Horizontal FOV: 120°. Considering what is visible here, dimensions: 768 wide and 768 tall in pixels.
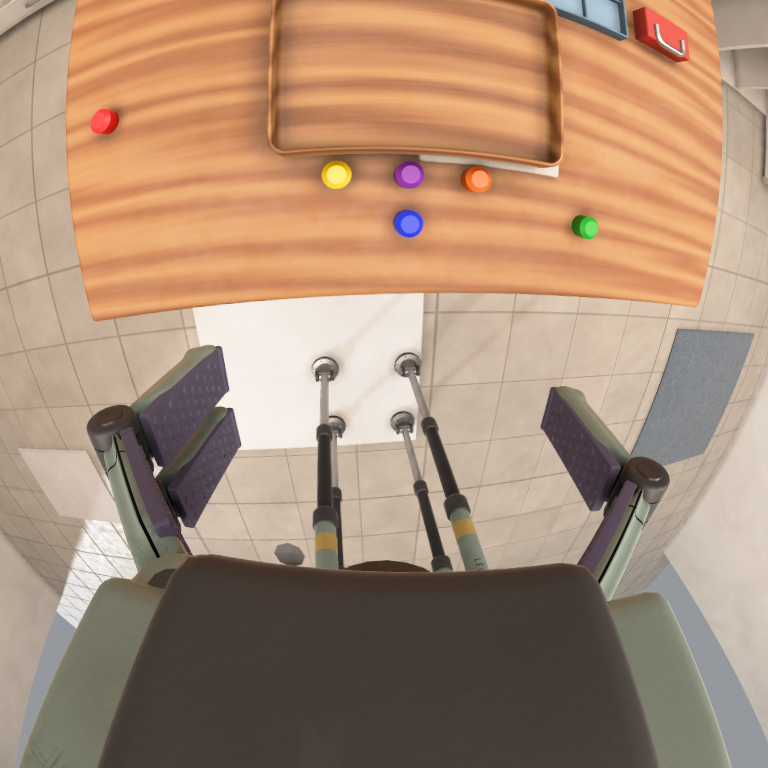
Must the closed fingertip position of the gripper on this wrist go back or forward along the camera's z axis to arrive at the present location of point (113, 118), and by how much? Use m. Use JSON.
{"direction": "forward", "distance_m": 0.099}

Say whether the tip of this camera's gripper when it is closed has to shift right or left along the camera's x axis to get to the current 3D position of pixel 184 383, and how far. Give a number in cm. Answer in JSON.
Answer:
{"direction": "left", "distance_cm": 6.1}

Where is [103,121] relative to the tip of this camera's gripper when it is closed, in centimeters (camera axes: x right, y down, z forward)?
(-28.6, -27.4, 9.1)

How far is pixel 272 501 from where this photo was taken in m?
1.625

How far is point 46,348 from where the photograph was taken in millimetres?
1087

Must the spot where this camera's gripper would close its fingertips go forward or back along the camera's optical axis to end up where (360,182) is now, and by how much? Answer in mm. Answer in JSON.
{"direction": "forward", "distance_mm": 192}

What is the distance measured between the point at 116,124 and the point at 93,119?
0.028m

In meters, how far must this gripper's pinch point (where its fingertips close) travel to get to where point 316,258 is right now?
0.274

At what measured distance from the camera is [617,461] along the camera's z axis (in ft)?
0.298

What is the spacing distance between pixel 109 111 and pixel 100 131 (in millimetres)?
23

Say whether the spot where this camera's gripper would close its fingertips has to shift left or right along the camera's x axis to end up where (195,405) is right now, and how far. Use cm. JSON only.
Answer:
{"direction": "left", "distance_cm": 6.2}

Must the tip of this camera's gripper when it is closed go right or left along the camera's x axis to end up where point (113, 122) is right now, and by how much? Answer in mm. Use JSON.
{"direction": "left", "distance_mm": 282}

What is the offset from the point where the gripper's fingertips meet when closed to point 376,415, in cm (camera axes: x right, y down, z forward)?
(-3.1, 11.6, 129.2)

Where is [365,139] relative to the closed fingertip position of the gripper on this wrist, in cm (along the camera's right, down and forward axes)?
(-1.9, -23.6, 15.7)

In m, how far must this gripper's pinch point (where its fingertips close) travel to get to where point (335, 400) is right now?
1.250

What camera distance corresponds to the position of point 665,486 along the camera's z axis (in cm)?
7.5

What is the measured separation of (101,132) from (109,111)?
0.024 metres

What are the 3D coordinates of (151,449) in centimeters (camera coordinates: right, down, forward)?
(-6.4, 1.8, 8.6)

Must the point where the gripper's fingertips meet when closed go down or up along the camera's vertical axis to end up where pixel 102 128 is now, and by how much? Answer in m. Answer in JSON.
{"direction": "up", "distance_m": 0.268}

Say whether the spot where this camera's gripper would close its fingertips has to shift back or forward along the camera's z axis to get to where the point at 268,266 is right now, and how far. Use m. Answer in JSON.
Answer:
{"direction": "forward", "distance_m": 0.223}
